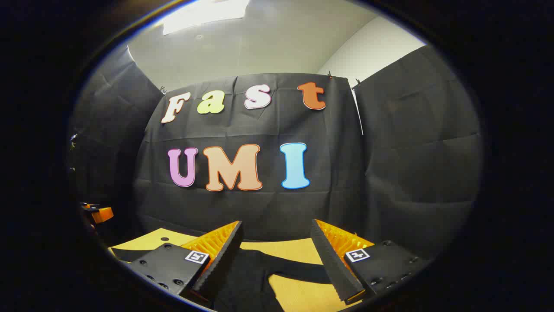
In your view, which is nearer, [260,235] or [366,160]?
[260,235]

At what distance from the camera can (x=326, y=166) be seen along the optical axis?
81.8 cm

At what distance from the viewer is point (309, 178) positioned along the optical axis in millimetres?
808

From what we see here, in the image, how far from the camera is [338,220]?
776mm

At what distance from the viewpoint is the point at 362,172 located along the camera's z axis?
0.85 metres

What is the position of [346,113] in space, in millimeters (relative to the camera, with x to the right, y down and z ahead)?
(535, -469, 886)

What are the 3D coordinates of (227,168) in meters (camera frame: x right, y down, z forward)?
(-0.280, -0.007, 0.810)

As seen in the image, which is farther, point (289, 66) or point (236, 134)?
point (289, 66)

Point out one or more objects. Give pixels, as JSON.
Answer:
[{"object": "sleeve", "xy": [294, 266]}, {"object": "table", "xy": [299, 294]}]

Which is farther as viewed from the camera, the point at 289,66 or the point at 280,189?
the point at 289,66

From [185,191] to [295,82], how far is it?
1206 mm

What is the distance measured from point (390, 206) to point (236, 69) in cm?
314.2

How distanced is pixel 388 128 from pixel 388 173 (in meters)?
0.36

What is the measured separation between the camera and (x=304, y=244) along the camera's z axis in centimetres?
64.8

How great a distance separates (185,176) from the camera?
0.81m

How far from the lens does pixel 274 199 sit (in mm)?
789

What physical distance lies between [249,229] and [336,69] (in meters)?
2.60

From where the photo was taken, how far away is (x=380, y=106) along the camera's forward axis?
76.1 cm
